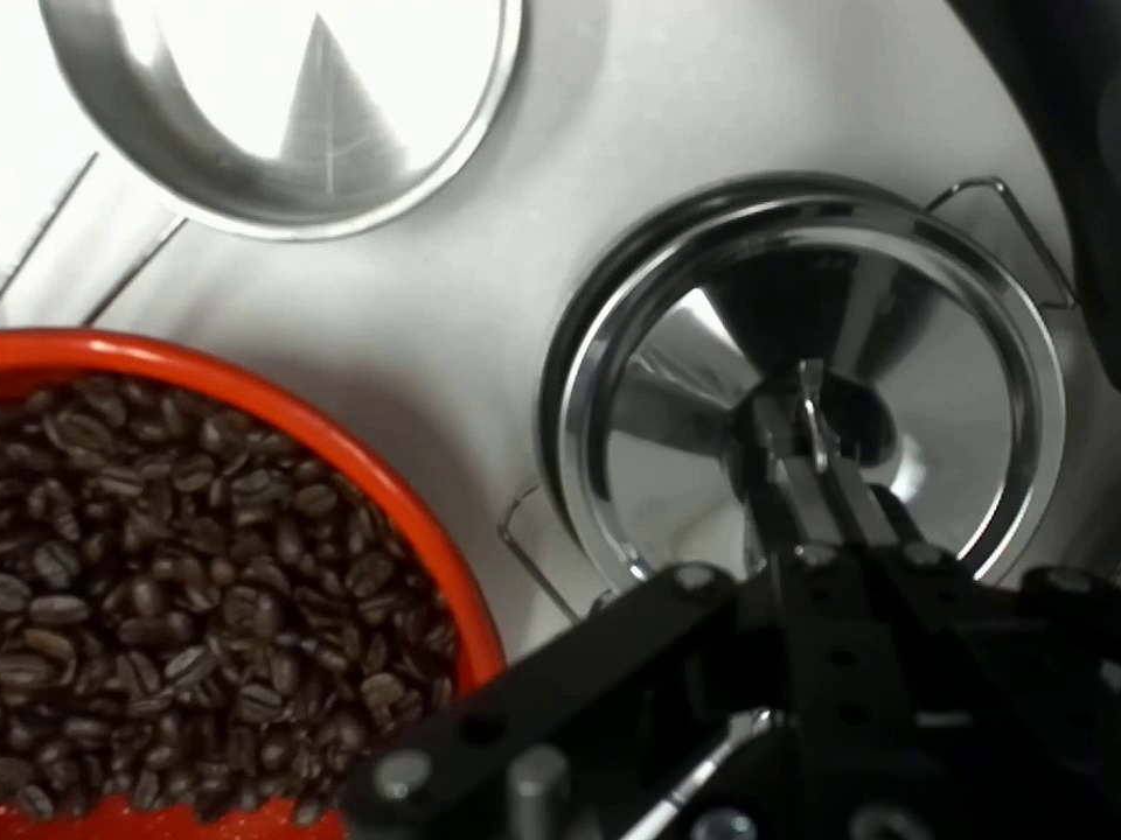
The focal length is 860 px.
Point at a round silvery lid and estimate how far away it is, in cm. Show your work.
Pixel: (792, 270)
Endpoints: (543, 386), (1060, 370)
Apparent size = sqrt((1060 - 543)^2 + (386 - 370)^2) = 517 px
Actual size: about 11.0 cm
Depth = focal length * actual size / apparent size = 860 * 11.0 / 517 = 18.3 cm
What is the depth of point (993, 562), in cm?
19.2
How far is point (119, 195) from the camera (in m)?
0.205
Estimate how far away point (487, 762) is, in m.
0.088
